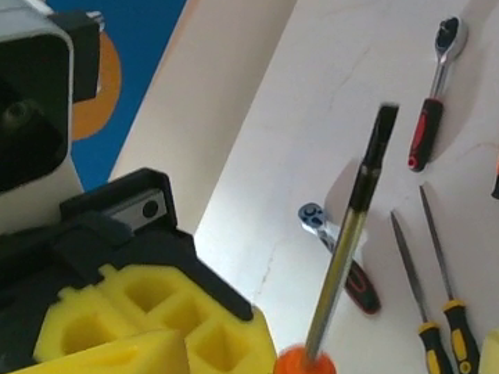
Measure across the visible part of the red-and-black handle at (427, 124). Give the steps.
Actual size ≈ 6.7 cm
Opposite edges: (415, 171), (435, 99)
Size in the image = √((435 - 415)² + (171 - 99)²) = 75 px
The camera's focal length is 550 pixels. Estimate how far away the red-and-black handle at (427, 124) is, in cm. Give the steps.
Distance = focal length × actual size / size in the image = 550 × 6.7 / 75 = 49.1 cm
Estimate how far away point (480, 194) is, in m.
0.43
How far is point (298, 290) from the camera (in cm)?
56.5
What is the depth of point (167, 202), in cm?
18.4
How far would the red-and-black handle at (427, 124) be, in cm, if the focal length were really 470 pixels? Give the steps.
Distance = focal length × actual size / size in the image = 470 × 6.7 / 75 = 42.0 cm
